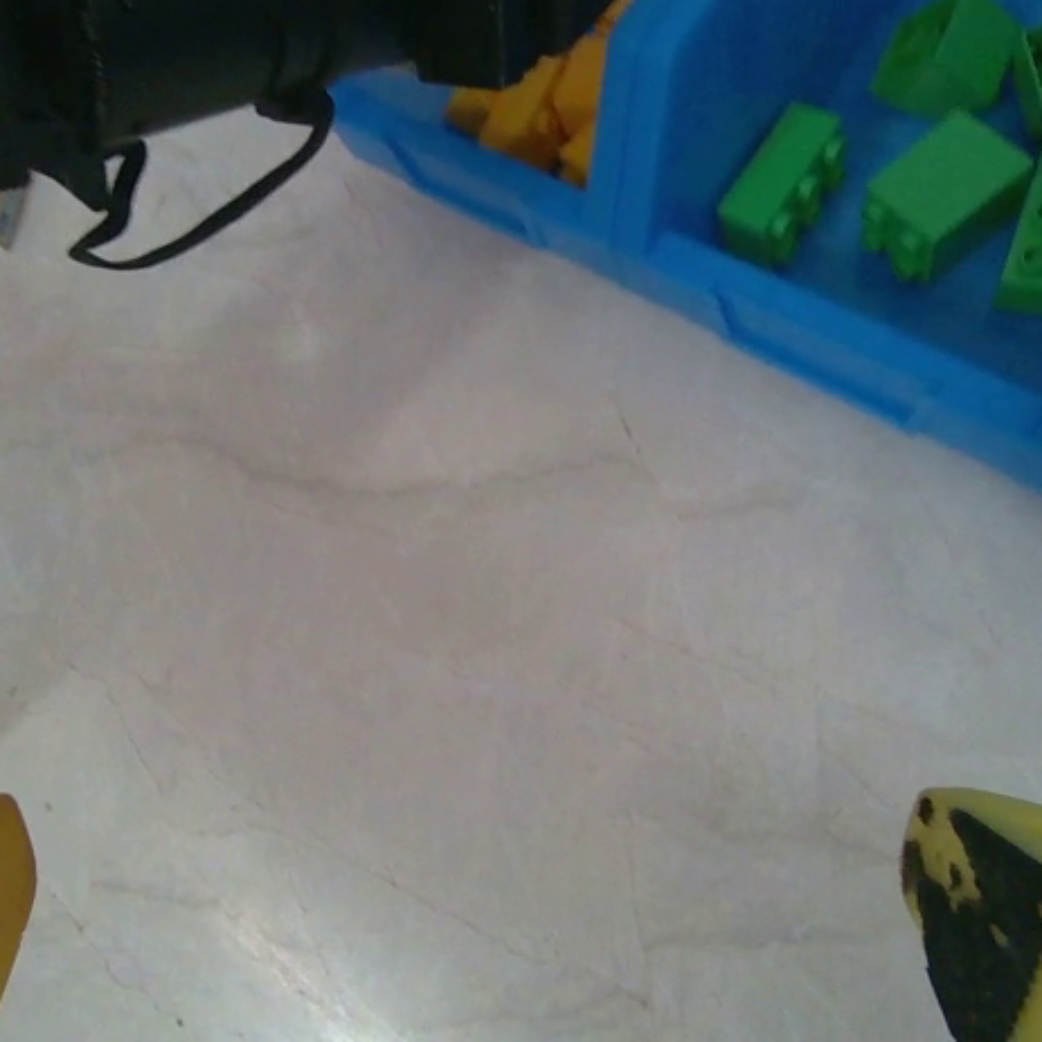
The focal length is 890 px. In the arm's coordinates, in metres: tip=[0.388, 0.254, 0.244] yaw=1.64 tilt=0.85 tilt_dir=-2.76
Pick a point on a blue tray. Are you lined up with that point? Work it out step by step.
Blue tray: at (723, 41)
Spot straight below the gripper: (686, 819)
Offset right in the image: about 0.042 m
Offset up in the image: about 0.224 m
Image right, in the arm's axes = (cos(yaw), sin(yaw)) = (cos(1.64), sin(1.64)) = (-0.069, 0.998)
Image up, in the arm's axes = (-sin(yaw), cos(yaw)) = (-0.998, -0.069)
Move = offset right * image right + offset up * image up = 0.042 * (-0.069, 0.998) + 0.224 * (-0.998, -0.069) = (-0.226, 0.026) m
New position = tip + move = (0.388, 0.254) + (-0.226, 0.026) = (0.162, 0.280) m
Length of the move = sqrt((-0.226)^2 + 0.026^2) = 0.227 m
Lined up (within 0.02 m)? 0.227 >= 0.02, so no
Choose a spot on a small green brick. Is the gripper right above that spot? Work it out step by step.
Small green brick: at (784, 185)
Spot straight below the gripper: (686, 819)
Offset right in the image: about 0.057 m
Offset up in the image: about 0.209 m
Image right, in the arm's axes = (cos(yaw), sin(yaw)) = (cos(1.64), sin(1.64)) = (-0.069, 0.998)
Image up, in the arm's axes = (-sin(yaw), cos(yaw)) = (-0.998, -0.069)
Move = offset right * image right + offset up * image up = 0.057 * (-0.069, 0.998) + 0.209 * (-0.998, -0.069) = (-0.213, 0.042) m
New position = tip + move = (0.388, 0.254) + (-0.213, 0.042) = (0.175, 0.296) m
Length of the move = sqrt((-0.213)^2 + 0.042^2) = 0.217 m
Lined up (within 0.02 m)? 0.217 >= 0.02, so no
